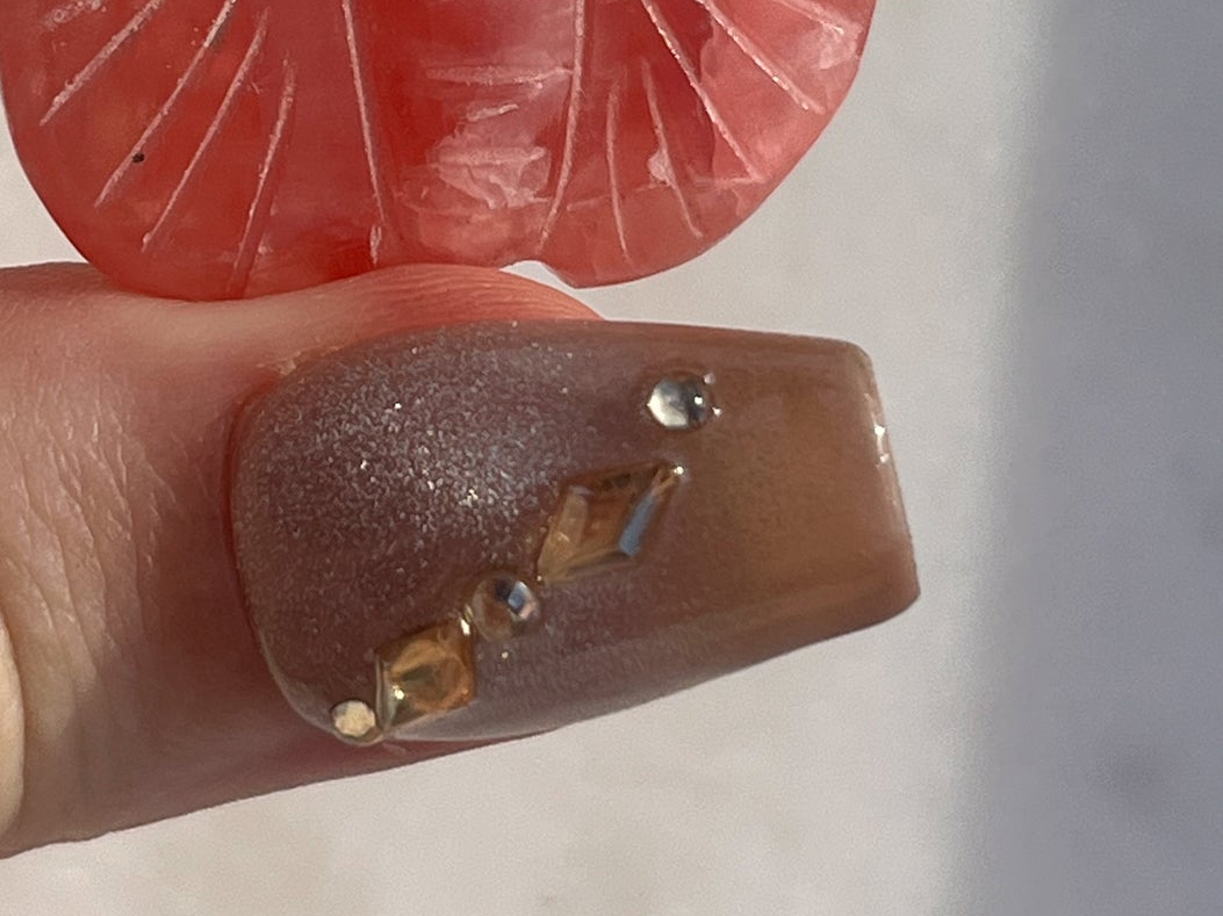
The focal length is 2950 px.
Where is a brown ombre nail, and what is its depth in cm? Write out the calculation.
Position in the image: (554, 524)
Edges: (239, 564), (890, 476)
Size in pixels = √((890 − 239)² + (564 − 476)²) = 657 px
True size ≈ 2.2 cm
Distance from the camera = focal length × true size / size in pixels = 2950 × 2.2 / 657 = 9.9 cm
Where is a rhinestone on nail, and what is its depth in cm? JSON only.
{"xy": [606, 521], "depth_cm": 9.8}
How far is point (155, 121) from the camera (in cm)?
10.8
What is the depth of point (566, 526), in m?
0.099
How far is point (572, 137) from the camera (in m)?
0.109
